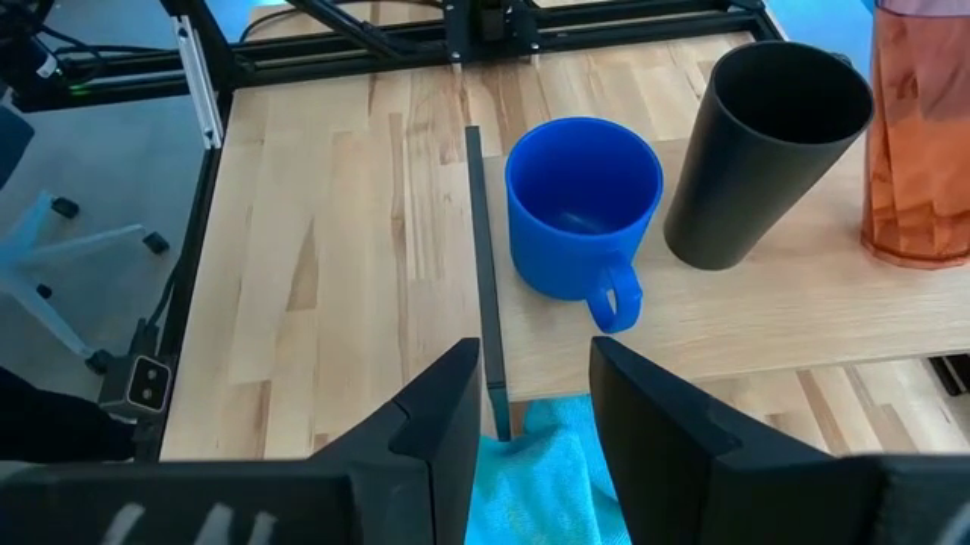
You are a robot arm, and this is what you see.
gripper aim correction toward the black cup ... 4.7 inches to the right, 1.1 inches up
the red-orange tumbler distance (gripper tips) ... 12.2 inches
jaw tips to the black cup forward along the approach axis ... 5.7 inches
